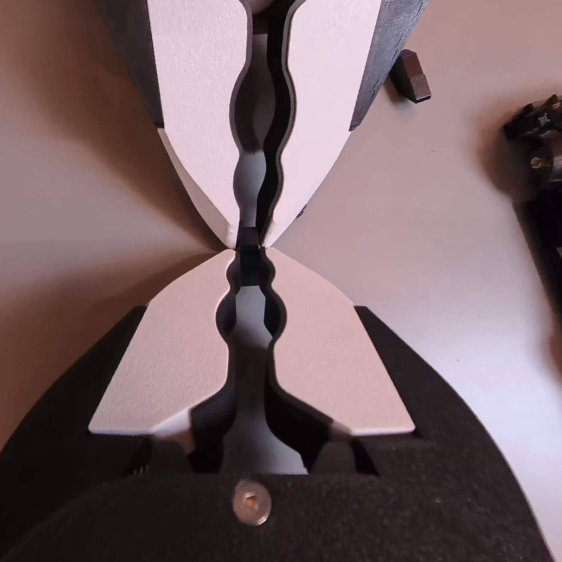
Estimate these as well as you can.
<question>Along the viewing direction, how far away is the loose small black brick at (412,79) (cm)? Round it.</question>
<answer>approx. 16 centimeters</answer>
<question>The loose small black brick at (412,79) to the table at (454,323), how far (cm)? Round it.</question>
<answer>approx. 12 centimeters</answer>
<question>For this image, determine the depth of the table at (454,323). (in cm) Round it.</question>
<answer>approx. 16 centimeters</answer>
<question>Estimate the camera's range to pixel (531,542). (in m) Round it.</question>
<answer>approx. 0.05 meters</answer>
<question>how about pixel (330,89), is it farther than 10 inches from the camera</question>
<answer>no</answer>
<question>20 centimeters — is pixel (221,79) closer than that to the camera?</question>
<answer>yes</answer>
